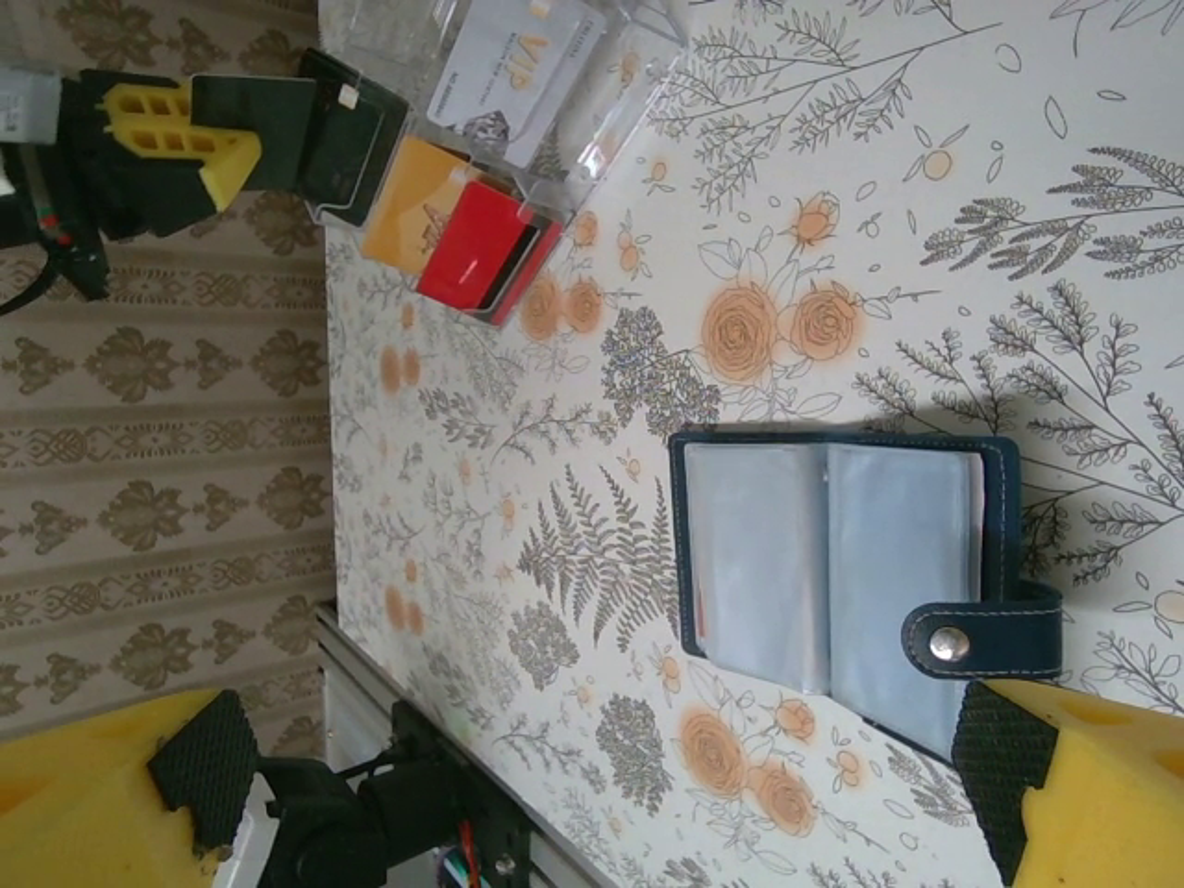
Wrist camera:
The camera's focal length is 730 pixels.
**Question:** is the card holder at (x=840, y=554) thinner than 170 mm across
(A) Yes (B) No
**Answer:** (A) Yes

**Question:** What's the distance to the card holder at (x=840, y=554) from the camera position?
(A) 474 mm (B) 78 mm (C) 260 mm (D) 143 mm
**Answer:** (C) 260 mm

